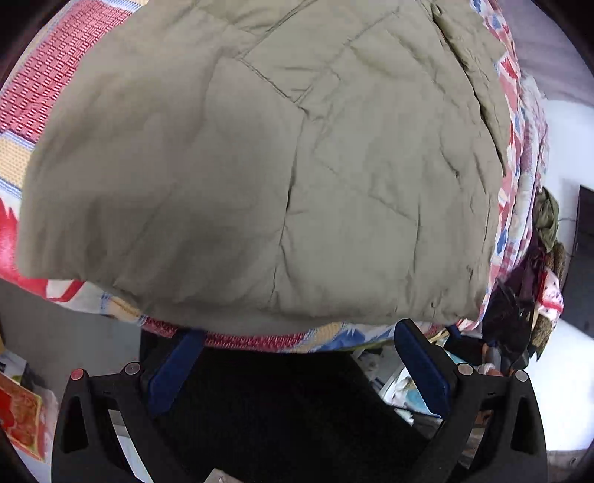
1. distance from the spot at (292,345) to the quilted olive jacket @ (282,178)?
106 mm
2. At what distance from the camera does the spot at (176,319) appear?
81 mm
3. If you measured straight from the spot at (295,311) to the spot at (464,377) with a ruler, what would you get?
80 mm
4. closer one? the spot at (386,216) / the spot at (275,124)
the spot at (275,124)
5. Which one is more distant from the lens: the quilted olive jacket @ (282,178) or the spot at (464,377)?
the quilted olive jacket @ (282,178)
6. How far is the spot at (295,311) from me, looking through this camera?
108 mm
